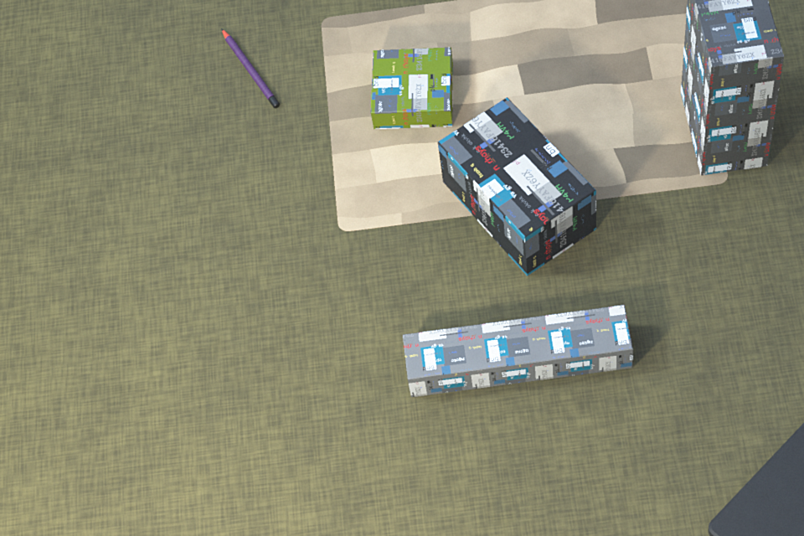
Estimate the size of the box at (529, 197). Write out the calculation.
Actual size ≈ 14.5 cm
Opposite edges: (464, 125), (572, 245)
Apparent size = √((572 − 464)² + (245 − 125)²) = 161 px
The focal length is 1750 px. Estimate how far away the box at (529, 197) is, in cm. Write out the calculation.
Depth = focal length × actual size / apparent size = 1750 × 14.5 / 161 = 157.6 cm
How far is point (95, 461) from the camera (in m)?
1.516
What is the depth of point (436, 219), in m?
1.608
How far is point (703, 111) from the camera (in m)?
1.533
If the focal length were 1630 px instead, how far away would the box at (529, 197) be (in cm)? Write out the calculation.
Depth = focal length × actual size / apparent size = 1630 × 14.5 / 161 = 146.8 cm
